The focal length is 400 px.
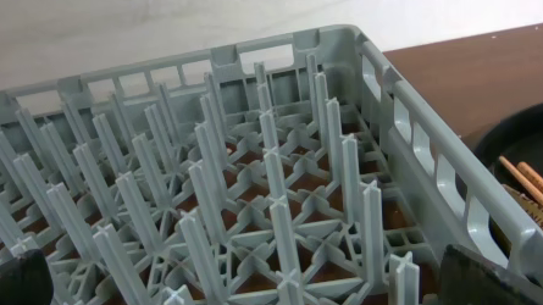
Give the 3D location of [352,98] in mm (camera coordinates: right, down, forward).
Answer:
(93, -64, 465)

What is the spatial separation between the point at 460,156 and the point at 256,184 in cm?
19.8

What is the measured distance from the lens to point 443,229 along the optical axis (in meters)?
0.263

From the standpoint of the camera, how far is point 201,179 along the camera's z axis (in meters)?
0.278

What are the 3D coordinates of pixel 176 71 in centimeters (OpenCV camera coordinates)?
(-11.4, -9.7, 46.3)

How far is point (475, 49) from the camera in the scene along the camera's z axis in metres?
0.566

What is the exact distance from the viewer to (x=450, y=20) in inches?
23.35

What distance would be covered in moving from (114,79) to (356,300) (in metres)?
0.359

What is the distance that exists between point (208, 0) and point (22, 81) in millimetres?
326

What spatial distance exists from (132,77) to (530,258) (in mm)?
413

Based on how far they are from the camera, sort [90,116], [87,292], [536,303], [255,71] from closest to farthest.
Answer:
[536,303]
[87,292]
[255,71]
[90,116]

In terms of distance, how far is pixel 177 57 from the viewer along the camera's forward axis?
0.448 m

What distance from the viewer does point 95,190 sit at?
1.145 ft

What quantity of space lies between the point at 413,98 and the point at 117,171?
0.959ft

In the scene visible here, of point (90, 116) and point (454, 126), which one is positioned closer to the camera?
point (454, 126)

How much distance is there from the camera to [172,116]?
46.0 cm

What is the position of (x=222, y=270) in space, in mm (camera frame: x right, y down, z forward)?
(-37, 87, 298)

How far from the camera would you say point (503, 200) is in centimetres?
19.3

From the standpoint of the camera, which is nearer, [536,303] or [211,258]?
[536,303]

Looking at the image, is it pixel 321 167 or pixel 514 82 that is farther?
pixel 514 82

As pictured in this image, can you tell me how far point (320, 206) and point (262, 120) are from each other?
0.086 m

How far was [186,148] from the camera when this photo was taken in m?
0.440

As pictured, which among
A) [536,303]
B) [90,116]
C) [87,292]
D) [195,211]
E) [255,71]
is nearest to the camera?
[536,303]
